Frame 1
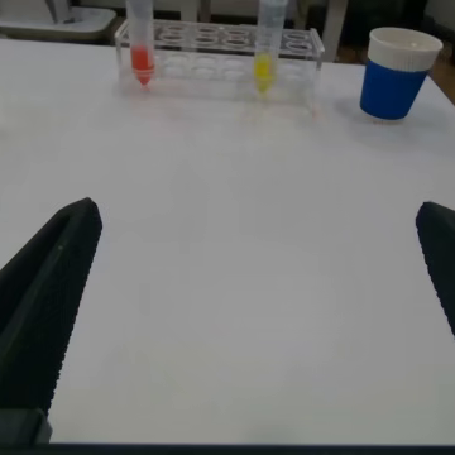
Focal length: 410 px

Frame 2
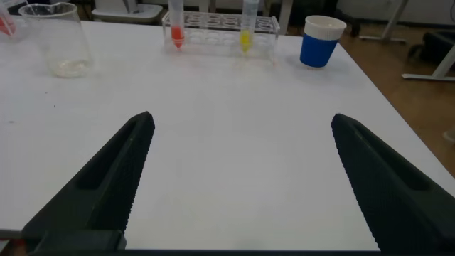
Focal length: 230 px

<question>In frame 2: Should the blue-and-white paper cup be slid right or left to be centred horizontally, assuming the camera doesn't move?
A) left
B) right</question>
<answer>A</answer>
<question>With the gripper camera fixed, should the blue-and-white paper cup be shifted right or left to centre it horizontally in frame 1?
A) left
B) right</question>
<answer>A</answer>
